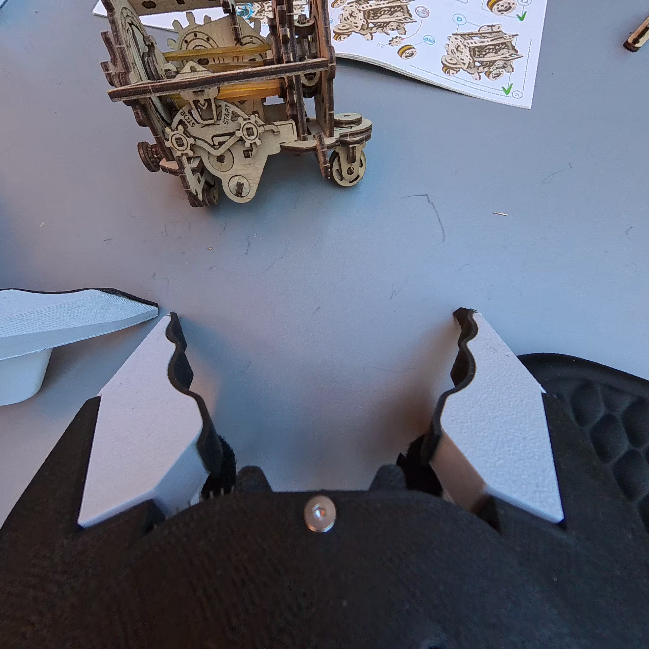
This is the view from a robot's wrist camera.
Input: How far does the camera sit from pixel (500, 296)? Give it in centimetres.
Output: 14.6 cm
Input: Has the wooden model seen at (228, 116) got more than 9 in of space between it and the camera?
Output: no
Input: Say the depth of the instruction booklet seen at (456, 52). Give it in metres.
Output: 0.181 m
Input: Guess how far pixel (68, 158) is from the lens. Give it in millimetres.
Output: 165 mm
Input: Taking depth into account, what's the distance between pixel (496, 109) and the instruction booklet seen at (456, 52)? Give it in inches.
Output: 1.9 in
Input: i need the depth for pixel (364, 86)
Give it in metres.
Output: 0.177 m
